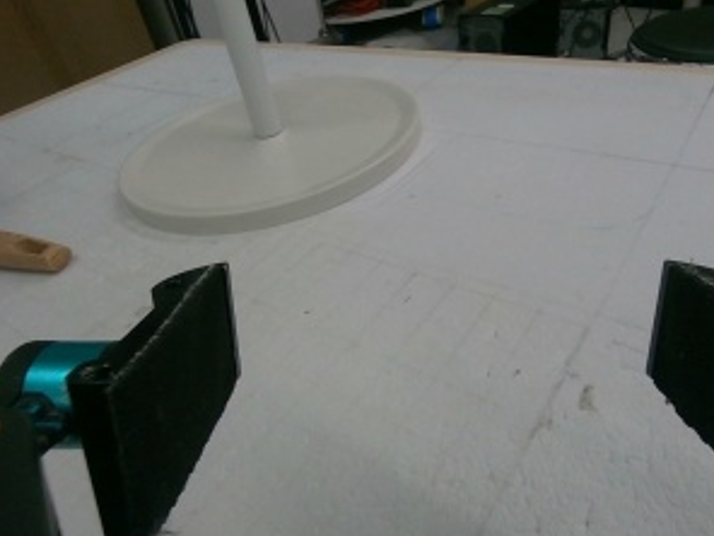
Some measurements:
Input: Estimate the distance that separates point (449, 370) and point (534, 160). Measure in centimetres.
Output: My estimate is 16.0 cm.
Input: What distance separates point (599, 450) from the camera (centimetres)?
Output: The camera is 15.6 cm from point (599, 450).
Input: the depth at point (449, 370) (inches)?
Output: About 7.5 in from the camera.
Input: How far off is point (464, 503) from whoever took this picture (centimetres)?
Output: Looks like 15.2 cm.
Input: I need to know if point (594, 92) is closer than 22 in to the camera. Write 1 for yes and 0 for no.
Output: 1
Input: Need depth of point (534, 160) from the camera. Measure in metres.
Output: The camera is 0.297 m from point (534, 160).
